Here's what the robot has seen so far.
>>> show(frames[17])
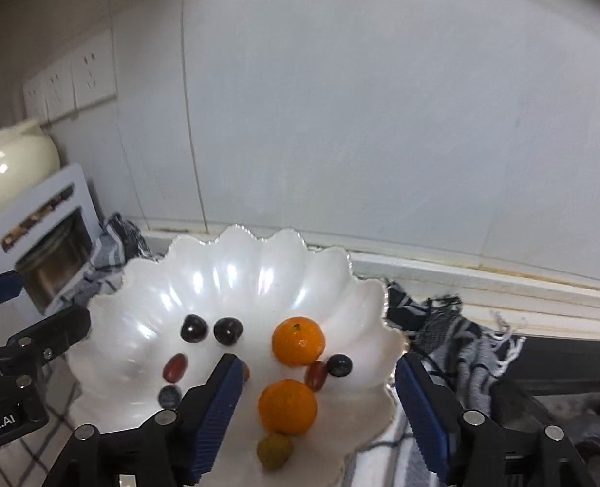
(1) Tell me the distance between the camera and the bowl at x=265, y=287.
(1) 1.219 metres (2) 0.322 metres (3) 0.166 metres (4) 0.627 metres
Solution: 2
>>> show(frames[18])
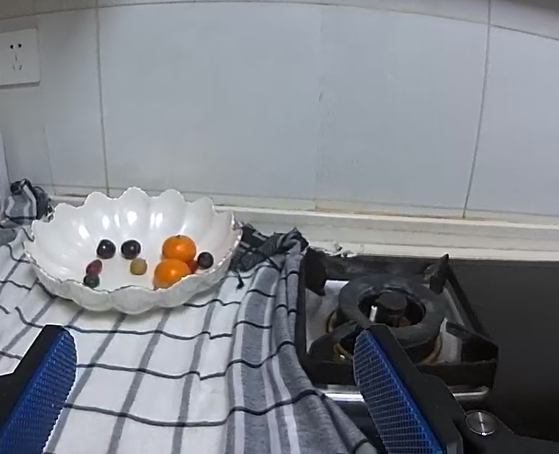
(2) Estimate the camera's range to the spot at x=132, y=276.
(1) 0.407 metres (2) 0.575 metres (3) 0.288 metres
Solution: 2
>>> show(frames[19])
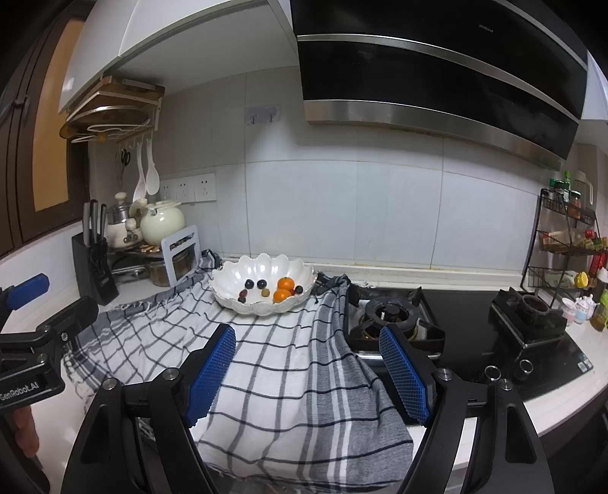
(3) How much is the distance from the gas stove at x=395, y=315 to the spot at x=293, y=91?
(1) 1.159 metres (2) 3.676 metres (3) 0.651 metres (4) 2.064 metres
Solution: 3
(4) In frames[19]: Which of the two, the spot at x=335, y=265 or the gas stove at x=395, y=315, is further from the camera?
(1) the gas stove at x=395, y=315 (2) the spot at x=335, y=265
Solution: 2
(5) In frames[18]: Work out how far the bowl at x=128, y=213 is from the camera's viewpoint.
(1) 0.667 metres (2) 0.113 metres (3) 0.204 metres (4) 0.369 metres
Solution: 1
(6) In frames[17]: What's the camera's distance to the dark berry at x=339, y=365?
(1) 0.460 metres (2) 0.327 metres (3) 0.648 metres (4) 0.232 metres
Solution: 4
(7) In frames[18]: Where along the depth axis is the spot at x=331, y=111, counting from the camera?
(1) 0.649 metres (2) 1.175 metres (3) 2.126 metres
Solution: 1
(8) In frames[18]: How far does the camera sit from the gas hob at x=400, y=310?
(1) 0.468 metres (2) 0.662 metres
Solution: 1
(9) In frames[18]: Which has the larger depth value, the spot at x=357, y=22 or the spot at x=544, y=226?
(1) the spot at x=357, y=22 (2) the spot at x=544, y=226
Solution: 2
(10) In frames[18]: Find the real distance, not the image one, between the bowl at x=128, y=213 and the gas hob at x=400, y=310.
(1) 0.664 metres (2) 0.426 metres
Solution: 2
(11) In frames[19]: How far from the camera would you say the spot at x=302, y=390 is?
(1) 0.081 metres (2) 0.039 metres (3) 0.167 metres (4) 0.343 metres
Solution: 4
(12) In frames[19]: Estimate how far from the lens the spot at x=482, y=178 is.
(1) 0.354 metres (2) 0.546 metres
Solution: 2
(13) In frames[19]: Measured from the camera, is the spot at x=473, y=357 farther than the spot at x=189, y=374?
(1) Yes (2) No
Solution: 1
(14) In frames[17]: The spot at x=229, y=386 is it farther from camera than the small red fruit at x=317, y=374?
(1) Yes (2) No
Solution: 2
